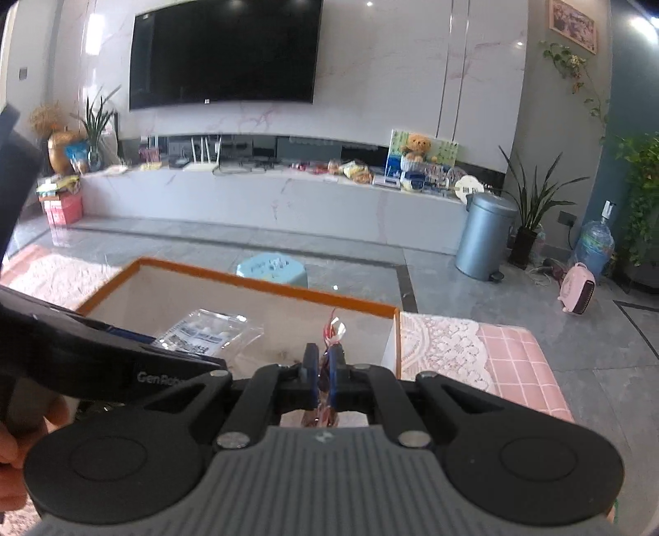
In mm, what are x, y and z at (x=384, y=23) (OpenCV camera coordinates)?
(322, -1373, 1224)

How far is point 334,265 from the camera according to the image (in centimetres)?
142.0

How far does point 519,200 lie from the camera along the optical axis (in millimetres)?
1618

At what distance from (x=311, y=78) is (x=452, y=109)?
78.9cm

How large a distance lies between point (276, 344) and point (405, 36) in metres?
1.73

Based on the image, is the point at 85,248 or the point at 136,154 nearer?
the point at 85,248

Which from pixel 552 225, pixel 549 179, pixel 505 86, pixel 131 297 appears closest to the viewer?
pixel 131 297

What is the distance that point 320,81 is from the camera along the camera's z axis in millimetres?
1452

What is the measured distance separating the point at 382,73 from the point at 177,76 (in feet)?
3.88

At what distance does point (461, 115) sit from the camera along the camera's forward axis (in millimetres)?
1453

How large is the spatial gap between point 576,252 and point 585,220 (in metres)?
0.25

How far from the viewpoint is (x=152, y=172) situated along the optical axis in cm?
154.4

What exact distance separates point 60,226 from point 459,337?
95.91 inches

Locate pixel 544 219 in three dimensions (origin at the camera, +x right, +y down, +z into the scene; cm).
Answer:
(149.5, -40.1, 168.9)

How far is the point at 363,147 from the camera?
1652 millimetres

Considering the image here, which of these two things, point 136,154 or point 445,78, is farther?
point 136,154

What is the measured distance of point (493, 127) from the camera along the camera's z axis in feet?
4.76

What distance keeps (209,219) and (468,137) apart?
1573 mm

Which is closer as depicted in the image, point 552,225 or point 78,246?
point 78,246

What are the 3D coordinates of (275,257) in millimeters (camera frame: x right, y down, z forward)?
(-177, -73, 1114)

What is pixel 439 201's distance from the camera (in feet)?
4.81

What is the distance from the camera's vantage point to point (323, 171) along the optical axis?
166.9cm

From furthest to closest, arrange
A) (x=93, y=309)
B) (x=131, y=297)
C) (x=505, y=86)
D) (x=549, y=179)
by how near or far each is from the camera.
(x=549, y=179) > (x=505, y=86) > (x=131, y=297) > (x=93, y=309)
